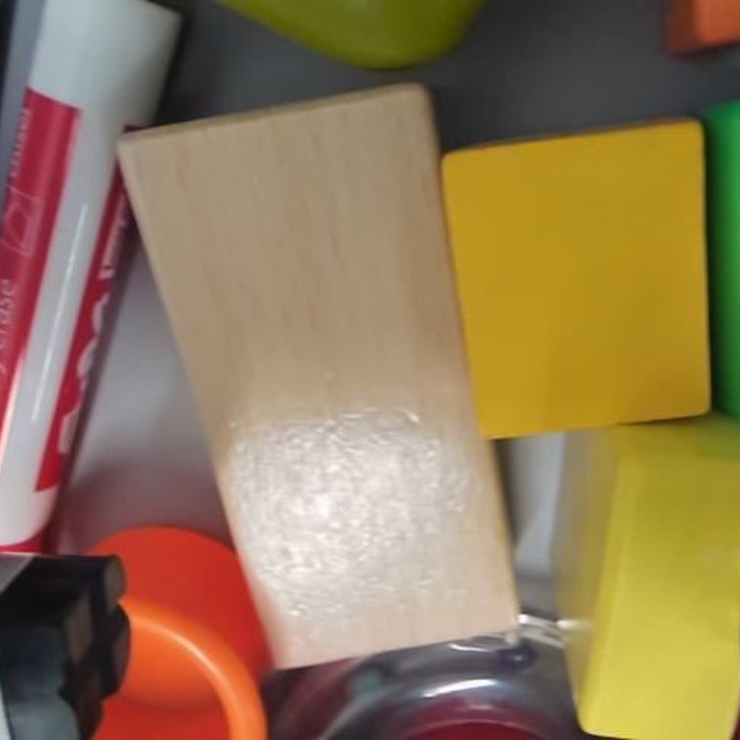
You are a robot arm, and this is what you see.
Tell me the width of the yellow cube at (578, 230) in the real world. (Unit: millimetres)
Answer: 34
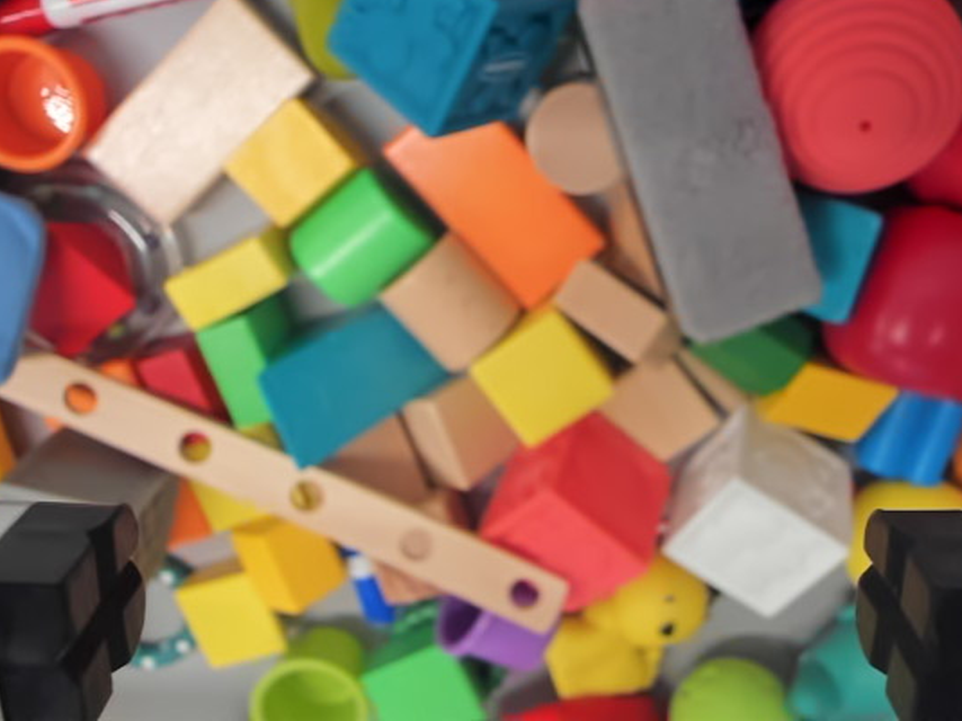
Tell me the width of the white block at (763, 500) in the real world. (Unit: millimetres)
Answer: 79
